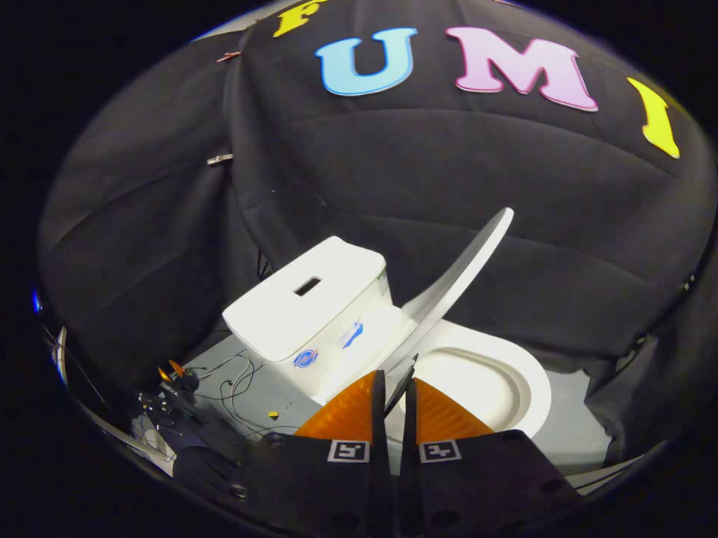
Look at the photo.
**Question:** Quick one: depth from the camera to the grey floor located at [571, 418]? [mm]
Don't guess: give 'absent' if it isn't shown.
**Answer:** 442 mm

